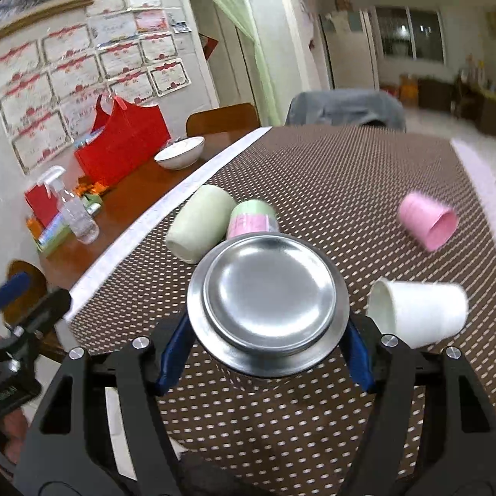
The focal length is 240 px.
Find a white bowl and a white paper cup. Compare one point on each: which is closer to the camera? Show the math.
White bowl: pixel (169, 161), depth ~ 62.3 cm
White paper cup: pixel (199, 226), depth ~ 31.1 cm
Compare the depths: 31.1 < 62.3
Answer: white paper cup
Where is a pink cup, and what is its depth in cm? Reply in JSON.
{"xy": [430, 221], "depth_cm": 23.4}
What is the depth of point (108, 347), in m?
0.242
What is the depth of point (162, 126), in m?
0.917
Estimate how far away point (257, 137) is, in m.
0.718
